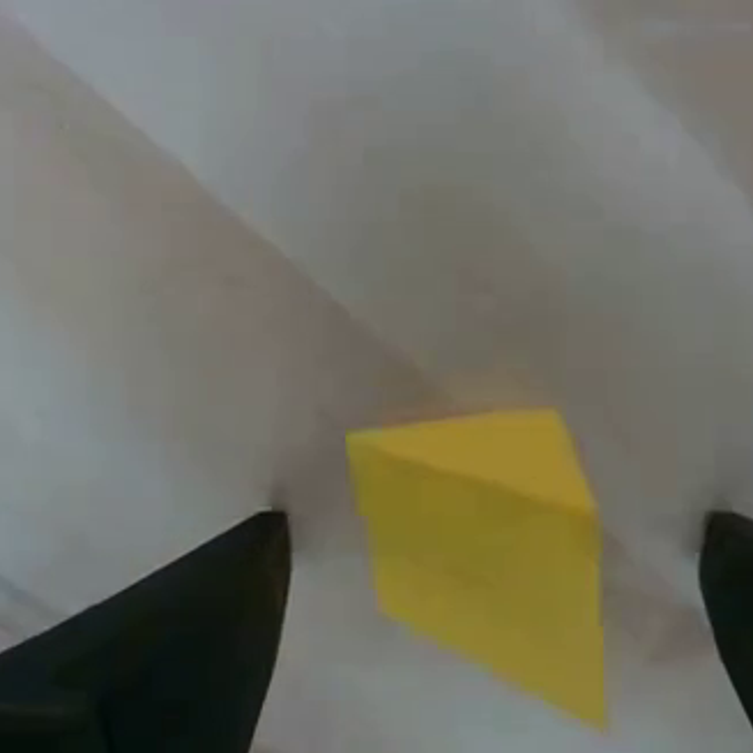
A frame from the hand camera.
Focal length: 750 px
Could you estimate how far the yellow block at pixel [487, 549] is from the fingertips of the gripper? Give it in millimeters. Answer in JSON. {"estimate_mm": 5}
